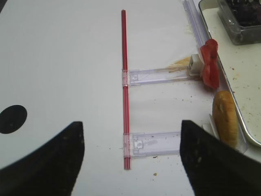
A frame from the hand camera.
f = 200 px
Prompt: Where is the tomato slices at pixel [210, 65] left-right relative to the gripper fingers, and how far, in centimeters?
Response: Right 13.8 centimeters.

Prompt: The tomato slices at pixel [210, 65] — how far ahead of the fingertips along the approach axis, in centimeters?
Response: Roughly 23.1 centimeters.

